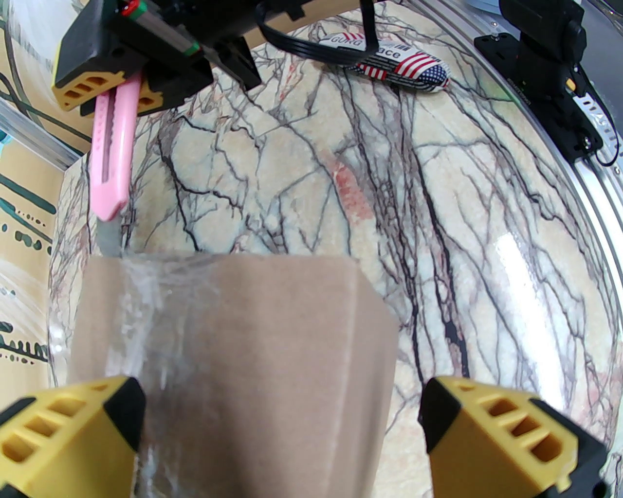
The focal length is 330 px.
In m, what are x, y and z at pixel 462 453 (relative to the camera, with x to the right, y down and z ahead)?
(0.048, 0.058, 0.061)

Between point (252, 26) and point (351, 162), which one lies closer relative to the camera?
point (252, 26)

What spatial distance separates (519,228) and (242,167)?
0.28 metres

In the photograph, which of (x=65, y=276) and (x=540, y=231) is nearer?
(x=540, y=231)

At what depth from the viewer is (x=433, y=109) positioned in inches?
11.11

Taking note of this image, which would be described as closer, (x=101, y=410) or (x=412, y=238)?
(x=101, y=410)

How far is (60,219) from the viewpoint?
48.1 cm

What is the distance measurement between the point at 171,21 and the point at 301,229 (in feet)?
0.71

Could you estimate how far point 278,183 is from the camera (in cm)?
31.9

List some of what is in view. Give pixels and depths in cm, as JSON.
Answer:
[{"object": "pink utility knife", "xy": [112, 155], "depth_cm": 12.8}]

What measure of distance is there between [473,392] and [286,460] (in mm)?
56

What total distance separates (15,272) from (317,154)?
20.16 inches

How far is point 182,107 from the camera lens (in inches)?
17.21

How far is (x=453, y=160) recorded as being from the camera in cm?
25.8

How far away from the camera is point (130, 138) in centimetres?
12.9

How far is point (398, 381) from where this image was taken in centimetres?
21.4

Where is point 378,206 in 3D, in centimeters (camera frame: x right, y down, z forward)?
(8.2, -2.8, 27.1)

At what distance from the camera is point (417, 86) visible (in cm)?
28.2
